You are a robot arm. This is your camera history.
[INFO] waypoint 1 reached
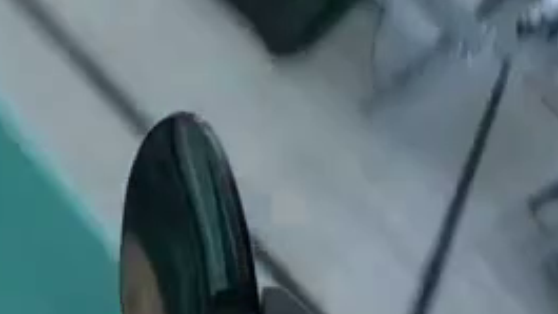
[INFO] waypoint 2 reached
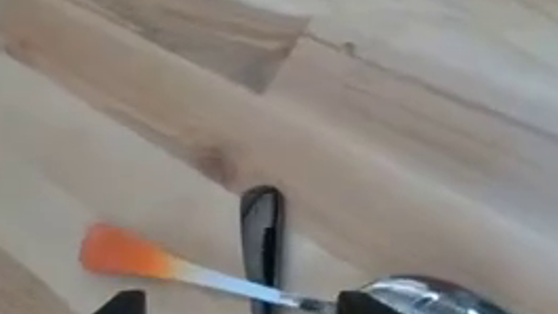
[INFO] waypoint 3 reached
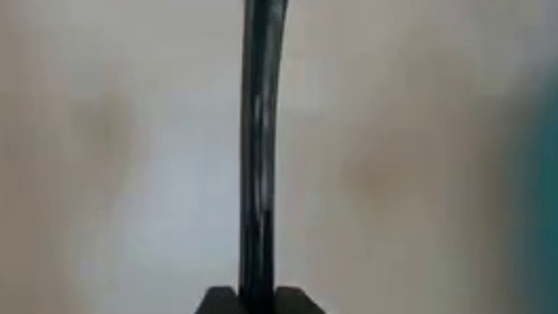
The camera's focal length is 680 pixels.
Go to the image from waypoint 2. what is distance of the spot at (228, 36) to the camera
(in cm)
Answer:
Approximately 33 cm
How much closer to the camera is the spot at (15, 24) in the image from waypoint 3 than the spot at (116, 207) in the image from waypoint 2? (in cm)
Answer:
10 cm
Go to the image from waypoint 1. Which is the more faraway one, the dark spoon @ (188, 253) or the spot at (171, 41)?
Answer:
The spot at (171, 41)
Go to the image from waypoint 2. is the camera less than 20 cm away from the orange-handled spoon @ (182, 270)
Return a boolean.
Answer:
False
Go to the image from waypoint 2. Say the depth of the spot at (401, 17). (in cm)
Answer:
Approximately 30 cm
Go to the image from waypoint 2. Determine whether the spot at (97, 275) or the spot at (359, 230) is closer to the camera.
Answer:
The spot at (359, 230)
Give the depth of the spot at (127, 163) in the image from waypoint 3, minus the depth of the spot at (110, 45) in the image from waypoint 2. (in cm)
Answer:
-13 cm
